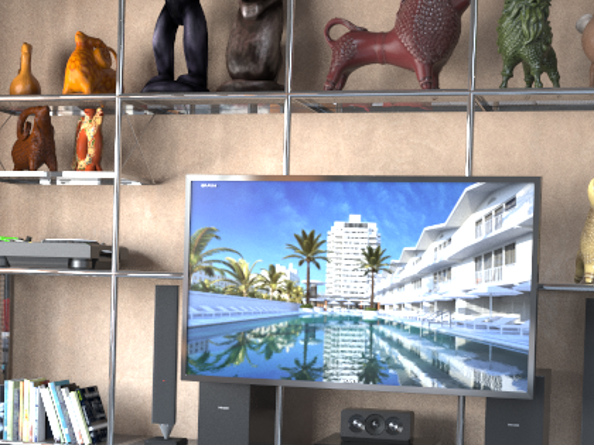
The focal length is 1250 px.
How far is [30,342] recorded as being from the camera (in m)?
4.50

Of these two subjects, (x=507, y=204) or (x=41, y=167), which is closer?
(x=507, y=204)

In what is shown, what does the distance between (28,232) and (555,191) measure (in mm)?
1860

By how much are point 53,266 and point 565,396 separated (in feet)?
5.63

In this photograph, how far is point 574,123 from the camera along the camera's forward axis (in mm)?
4057

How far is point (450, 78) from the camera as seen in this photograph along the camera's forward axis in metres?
4.16

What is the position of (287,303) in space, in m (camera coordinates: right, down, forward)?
(-0.03, 0.24, 3.76)

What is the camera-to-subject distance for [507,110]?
4101 mm

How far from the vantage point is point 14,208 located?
454 centimetres

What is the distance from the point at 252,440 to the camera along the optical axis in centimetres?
395

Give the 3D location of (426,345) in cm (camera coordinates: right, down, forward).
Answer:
(38, 36, 365)

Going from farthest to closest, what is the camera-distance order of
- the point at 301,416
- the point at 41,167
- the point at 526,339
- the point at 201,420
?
the point at 41,167, the point at 301,416, the point at 201,420, the point at 526,339

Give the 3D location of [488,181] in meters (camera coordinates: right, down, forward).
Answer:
(0.55, -0.12, 3.62)

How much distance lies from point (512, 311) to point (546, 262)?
516 mm

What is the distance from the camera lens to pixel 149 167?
174 inches

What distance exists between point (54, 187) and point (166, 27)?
751 mm

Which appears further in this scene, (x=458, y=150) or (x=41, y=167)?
(x=41, y=167)

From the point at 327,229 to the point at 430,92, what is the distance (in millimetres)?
515

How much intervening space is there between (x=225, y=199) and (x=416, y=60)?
71cm

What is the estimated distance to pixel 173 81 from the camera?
4.11 m

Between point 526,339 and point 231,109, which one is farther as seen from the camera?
point 231,109

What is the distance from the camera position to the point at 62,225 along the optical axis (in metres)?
4.49

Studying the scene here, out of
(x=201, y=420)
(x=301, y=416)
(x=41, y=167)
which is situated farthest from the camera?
(x=41, y=167)
